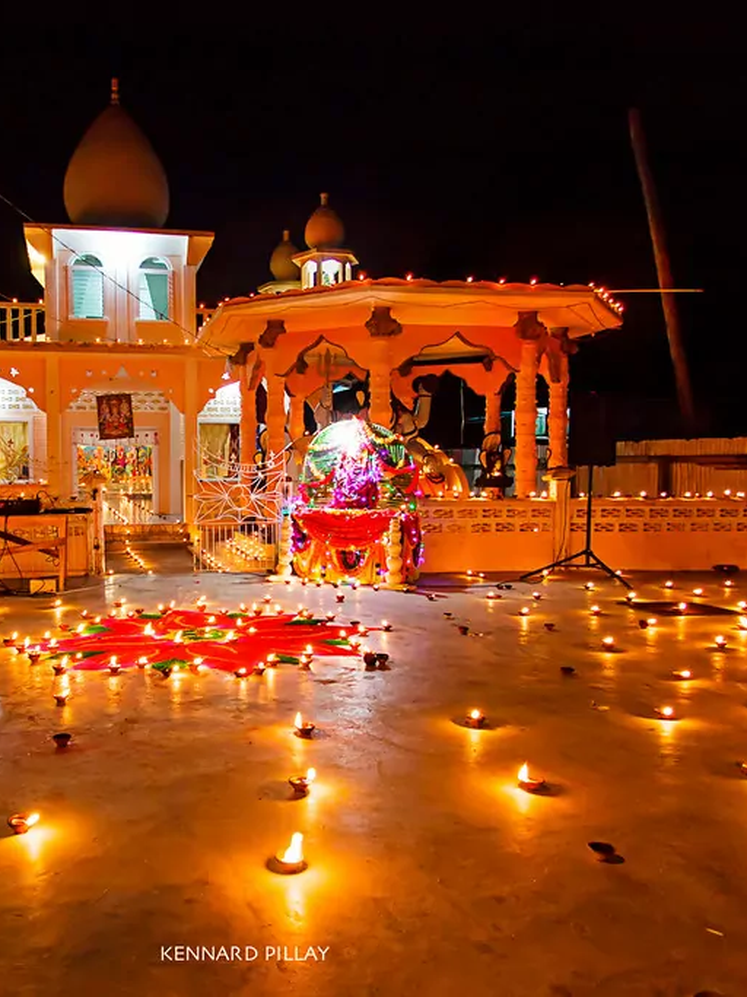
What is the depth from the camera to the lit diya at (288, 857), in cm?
325.0
